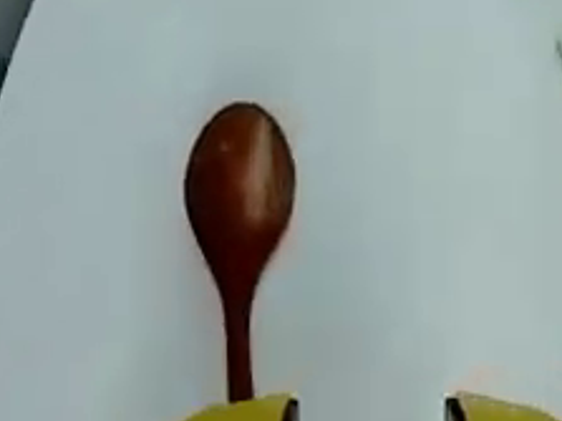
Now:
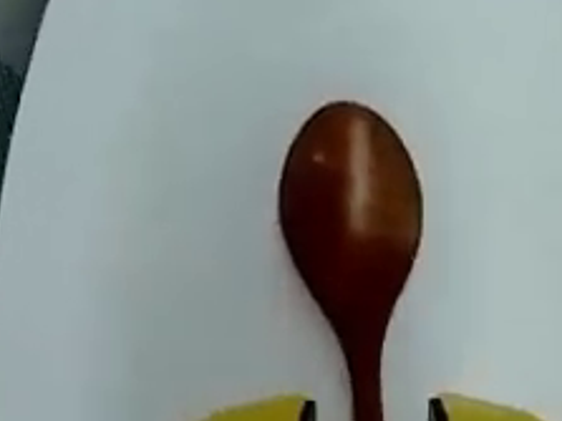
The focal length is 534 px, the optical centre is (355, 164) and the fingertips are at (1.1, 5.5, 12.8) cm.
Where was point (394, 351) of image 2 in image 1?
[261, 312]
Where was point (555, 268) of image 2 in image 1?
[410, 258]
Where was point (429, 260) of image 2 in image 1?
[298, 241]
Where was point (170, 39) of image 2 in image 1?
[122, 46]
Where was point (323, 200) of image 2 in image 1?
[219, 186]
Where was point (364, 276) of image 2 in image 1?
[246, 251]
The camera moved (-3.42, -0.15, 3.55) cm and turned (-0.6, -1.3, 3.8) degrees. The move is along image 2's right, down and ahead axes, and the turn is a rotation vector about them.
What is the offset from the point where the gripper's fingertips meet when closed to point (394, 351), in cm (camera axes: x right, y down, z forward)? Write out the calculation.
In image 1: (261, 312)
Lens distortion: small
With the camera's turn undone = (261, 312) rotated by (0.6, 1.3, -3.8) degrees = (283, 311)
Shift in x = 283 - 394 = -111 px
Pixels from centre = 283 - 355 = -72 px
Depth = (focal length * move right - pixels from centre * move ahead) / shift = (534 * (-3.42) - (-72) * 3.55) / (-111) = (-1826.28 - (-255.6)) / (-111) = -1570.68 / (-111) = 14.2 cm
Right of the camera: about 1.1 cm
Down from the camera: about 5.2 cm
From the fingertips = (right, down, depth) - fingertips = (1.1, 5.2, 14.2) - (1.1, 5.5, 12.8) = (0.0, -0.3, 1.4) cm
Would the fingertips close on that exact spot? maybe
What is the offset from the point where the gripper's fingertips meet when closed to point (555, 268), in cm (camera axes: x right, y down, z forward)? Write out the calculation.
In image 1: (410, 258)
Lens distortion: too large to triangulate
Depth by eye: about 15.2 cm
Right of the camera: about 6.1 cm
Down from the camera: about 3.2 cm
From the fingertips = (right, down, depth) - fingertips = (6.1, 3.2, 15.2) - (1.1, 5.5, 12.8) = (5.0, -2.3, 2.4) cm
Would the fingertips close on that exact spot? no
